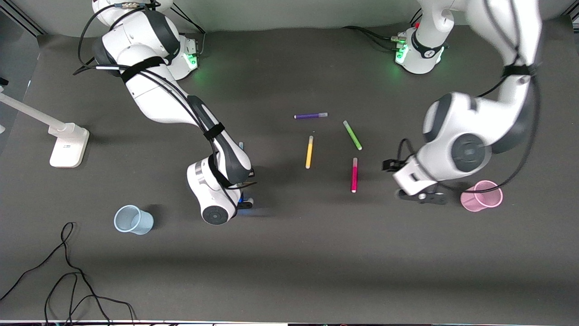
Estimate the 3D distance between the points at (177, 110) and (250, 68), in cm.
63.8
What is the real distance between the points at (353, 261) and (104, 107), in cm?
116.5
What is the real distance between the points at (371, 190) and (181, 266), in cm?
71.1
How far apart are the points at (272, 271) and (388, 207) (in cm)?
45.6
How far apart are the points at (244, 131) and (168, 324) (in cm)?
70.9
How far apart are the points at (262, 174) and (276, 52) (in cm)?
55.9
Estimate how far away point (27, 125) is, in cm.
122.8
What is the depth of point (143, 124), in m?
1.200
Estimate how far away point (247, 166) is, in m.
0.777
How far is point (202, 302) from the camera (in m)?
0.960
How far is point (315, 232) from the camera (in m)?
1.020
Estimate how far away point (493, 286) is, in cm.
93.7
